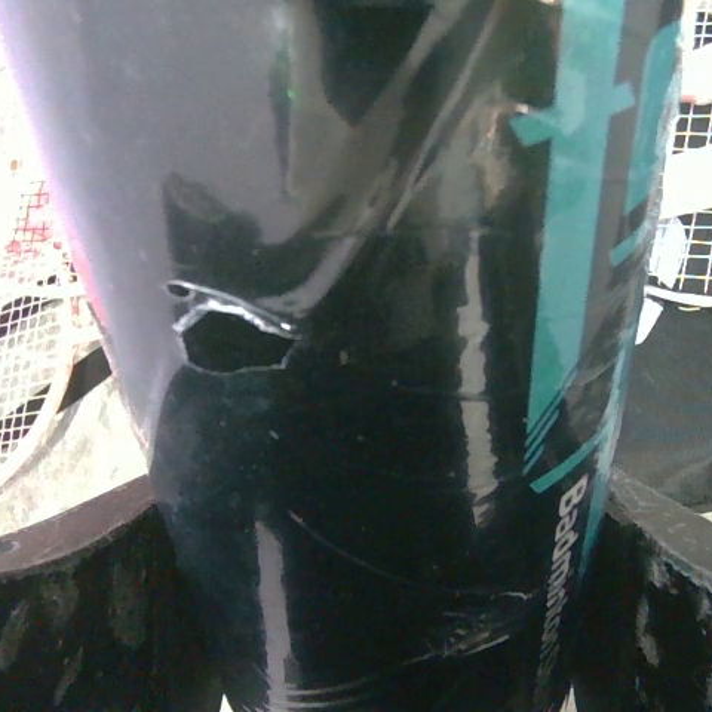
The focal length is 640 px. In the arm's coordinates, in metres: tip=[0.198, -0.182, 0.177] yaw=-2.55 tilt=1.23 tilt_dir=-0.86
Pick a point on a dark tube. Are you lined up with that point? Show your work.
Dark tube: at (398, 282)
Where the gripper would land if lowered vertically: (405, 435)
Offset right in the image ≈ 0.032 m
Offset up in the image ≈ -0.007 m (measured parallel to the ground, though from here the point appears above the landing spot)
Image right, in the arm's axes = (cos(yaw), sin(yaw)) = (cos(-2.55), sin(-2.55)) = (-0.830, -0.558)
Image up, in the arm's axes = (-sin(yaw), cos(yaw)) = (0.558, -0.830)
Move = offset right × image right + offset up × image up = 0.032 × (-0.830, -0.558) + (-0.007) × (0.558, -0.830) = (-0.030, -0.012) m
New position = tip + move = (0.198, -0.182) + (-0.030, -0.012) = (0.168, -0.194) m
Length of the move = √((-0.030)² + (-0.012)²) = 0.032 m
Lined up (within 0.02 m)? 0.032 ≥ 0.02, so no
